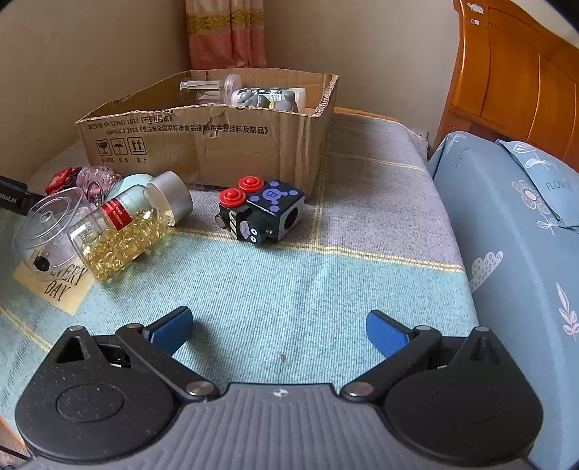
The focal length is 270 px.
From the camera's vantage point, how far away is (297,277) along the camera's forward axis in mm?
176

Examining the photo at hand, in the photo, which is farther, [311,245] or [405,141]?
[405,141]

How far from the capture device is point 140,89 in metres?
0.553

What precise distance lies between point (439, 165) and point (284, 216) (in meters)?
0.887

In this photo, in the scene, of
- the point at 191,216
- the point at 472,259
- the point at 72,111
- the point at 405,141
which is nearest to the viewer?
the point at 191,216

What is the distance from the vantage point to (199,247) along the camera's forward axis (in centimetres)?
19.2

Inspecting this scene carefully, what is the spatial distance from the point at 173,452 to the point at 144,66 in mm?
793

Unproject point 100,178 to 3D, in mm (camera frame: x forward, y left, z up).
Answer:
(224, 182, 71)

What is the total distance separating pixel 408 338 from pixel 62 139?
1.986 feet

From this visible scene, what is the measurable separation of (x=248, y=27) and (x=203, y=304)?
2.753 feet

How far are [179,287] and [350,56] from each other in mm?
1063

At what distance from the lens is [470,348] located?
6.7 centimetres

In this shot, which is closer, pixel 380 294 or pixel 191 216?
pixel 380 294

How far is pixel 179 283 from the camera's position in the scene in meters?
0.170

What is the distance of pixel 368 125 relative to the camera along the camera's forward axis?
0.368m

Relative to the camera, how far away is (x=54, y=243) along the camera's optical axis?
15.3cm

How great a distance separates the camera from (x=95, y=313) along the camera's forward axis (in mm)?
149

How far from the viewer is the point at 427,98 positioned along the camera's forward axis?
852 mm

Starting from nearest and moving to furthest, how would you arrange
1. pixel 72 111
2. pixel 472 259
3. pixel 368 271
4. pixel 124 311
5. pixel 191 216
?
pixel 124 311 → pixel 368 271 → pixel 191 216 → pixel 72 111 → pixel 472 259

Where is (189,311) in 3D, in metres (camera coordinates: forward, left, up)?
(0.130, 0.046, -0.032)

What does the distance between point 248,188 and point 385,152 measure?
20.9 centimetres

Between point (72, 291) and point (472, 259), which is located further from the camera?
point (472, 259)

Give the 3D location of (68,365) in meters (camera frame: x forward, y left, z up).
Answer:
(0.052, 0.059, -0.033)
